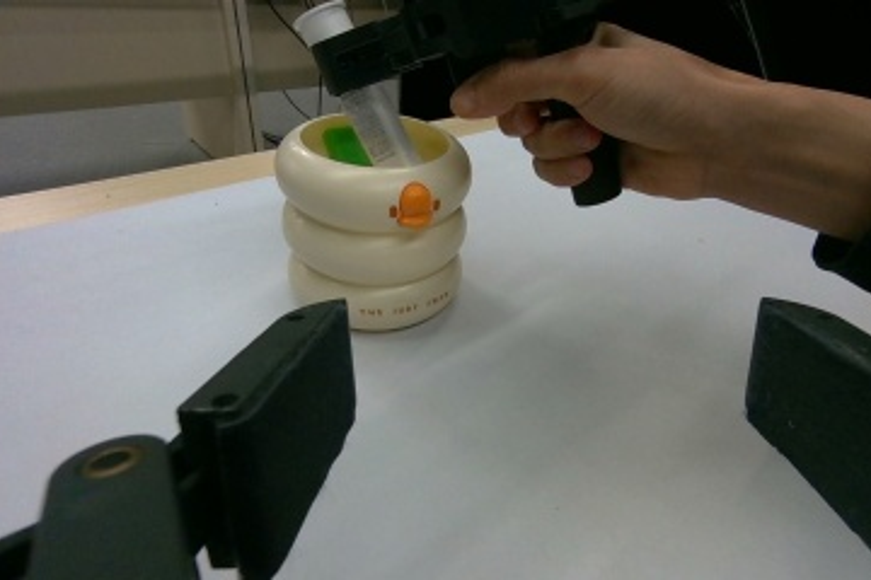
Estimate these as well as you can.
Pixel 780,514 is 0.0 cm above the table.
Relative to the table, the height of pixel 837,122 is 15.8 cm.
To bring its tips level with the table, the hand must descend 13.5 cm.
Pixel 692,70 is 16.5 cm above the table.
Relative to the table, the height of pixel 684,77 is 16.3 cm.
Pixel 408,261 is 5.1 cm above the table.
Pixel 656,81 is 16.0 cm above the table.
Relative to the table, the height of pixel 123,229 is 0.0 cm.
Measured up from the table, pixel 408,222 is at 7.8 cm.
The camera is 20.4 cm above the table.
